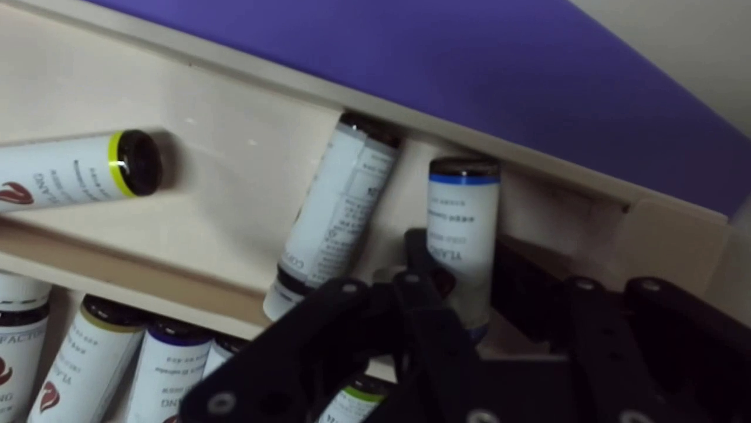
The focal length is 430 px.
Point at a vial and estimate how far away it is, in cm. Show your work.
Pixel: (358, 159)
Edge pixels: (300, 211), (359, 237)
Span in the image = sqrt((359 - 300)^2 + (237 - 211)^2) = 64 px
True span ≈ 2.3 cm
Depth = focal length * true span / span in the image = 430 * 2.3 / 64 = 15.5 cm
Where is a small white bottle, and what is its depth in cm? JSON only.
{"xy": [176, 347], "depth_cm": 15.7}
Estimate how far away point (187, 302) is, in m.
0.154
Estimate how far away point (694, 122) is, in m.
0.169
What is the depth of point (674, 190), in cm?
17.3
